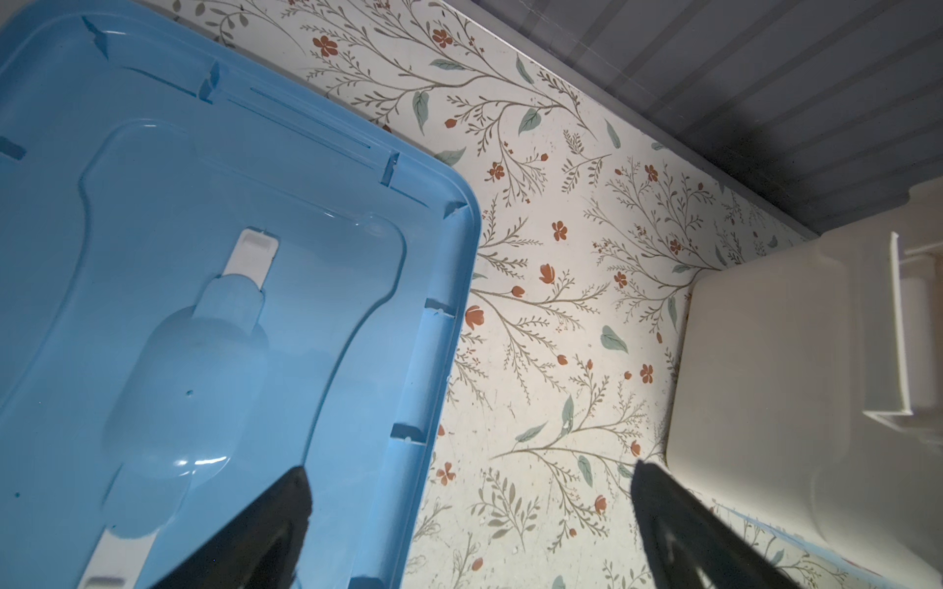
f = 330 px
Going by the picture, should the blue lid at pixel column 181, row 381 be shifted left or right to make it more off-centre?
Left
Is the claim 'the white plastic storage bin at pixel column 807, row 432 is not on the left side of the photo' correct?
Yes
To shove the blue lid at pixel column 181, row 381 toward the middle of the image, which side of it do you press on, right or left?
Left
